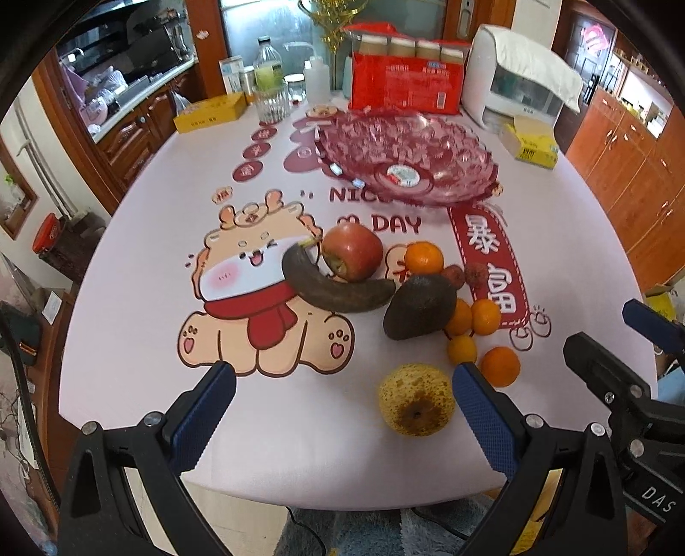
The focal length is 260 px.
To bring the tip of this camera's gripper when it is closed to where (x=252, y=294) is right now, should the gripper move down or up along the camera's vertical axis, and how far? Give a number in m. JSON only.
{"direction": "up", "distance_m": 0.029}

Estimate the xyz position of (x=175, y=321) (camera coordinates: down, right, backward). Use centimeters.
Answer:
(3.9, -20.7, -28.1)

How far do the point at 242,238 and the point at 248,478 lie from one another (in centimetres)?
29.4

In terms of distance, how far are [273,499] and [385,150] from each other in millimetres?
535

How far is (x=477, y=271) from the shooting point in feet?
0.926

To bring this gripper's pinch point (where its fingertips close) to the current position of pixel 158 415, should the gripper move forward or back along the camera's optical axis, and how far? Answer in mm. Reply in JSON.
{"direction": "back", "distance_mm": 65}

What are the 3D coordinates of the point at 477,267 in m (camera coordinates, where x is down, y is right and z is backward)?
(-0.027, 0.162, -0.284)

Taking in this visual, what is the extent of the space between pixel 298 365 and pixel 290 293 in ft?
0.274

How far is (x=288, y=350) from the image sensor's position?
0.268 meters

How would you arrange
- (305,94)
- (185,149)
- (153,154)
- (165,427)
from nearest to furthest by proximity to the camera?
1. (165,427)
2. (185,149)
3. (305,94)
4. (153,154)

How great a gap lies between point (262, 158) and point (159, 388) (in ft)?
1.340

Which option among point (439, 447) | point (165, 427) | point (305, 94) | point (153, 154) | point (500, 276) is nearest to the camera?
point (165, 427)

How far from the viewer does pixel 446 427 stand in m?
0.228

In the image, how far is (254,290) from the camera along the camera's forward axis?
300 mm

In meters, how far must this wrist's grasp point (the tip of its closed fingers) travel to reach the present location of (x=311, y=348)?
0.144

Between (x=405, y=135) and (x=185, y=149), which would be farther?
(x=185, y=149)

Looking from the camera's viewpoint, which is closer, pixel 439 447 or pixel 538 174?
pixel 439 447

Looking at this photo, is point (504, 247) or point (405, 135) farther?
point (405, 135)

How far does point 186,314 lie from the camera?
0.285 meters

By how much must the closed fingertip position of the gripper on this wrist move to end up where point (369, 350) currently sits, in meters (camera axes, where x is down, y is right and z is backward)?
(0.028, 0.030, -0.137)

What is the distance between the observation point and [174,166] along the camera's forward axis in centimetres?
43.7

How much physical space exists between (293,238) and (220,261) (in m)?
0.101

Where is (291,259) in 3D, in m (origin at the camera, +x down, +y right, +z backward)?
(-0.034, -0.055, -0.290)

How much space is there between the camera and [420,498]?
0.194m

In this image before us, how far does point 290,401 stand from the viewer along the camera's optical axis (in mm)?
243

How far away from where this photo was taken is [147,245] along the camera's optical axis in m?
0.338

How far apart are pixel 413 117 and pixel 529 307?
14.86 inches
